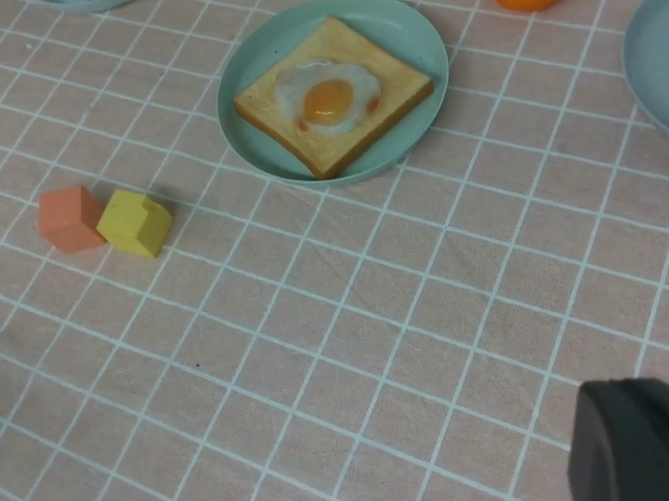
what's the gap in depth from the surface at (222, 478) to the surface at (265, 66) 0.151 metres
distance camera the surface at (326, 179) 0.535 metres
Next, the distance between the surface at (36, 49) and the surface at (326, 179). 0.343 metres
